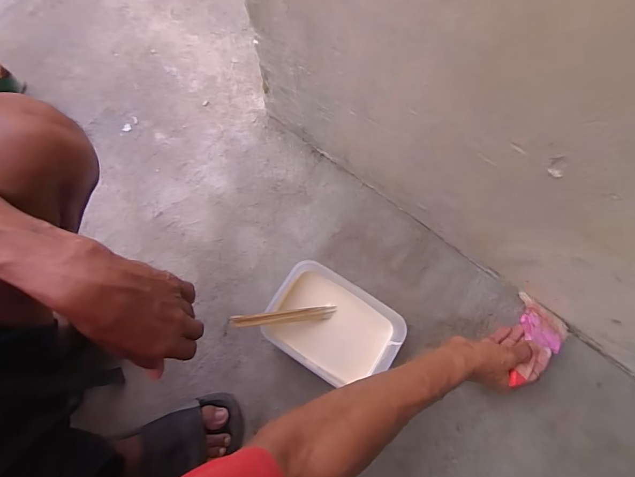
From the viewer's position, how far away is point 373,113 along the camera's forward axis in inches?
17.56

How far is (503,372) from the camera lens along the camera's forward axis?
463 mm

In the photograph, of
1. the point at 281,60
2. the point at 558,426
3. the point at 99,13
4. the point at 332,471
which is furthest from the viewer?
the point at 99,13

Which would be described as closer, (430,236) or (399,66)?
(399,66)

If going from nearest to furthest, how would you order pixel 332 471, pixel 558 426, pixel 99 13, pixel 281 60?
pixel 332 471, pixel 281 60, pixel 558 426, pixel 99 13

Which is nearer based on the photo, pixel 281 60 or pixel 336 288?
pixel 281 60

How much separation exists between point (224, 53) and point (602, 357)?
90.6 centimetres

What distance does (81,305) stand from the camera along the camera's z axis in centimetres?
25.1

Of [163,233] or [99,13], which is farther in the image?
[99,13]

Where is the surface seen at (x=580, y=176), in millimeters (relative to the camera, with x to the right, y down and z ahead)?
(235, -56, 318)

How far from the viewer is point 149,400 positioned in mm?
587

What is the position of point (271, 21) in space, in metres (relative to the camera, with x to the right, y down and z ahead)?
(-0.055, -0.262, 0.430)

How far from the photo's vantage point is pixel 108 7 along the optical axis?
778 millimetres

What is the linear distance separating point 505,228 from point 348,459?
338mm

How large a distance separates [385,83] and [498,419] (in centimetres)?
53.2

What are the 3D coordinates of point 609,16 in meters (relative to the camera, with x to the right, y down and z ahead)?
(0.170, -0.129, 0.207)

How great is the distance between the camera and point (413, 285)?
61.6 cm

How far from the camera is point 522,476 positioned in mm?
547

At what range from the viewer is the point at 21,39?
0.79 meters

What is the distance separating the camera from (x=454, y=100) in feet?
1.12

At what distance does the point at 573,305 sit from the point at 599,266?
0.460 feet

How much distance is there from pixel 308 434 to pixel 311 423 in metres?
0.01

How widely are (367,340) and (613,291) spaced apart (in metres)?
0.33
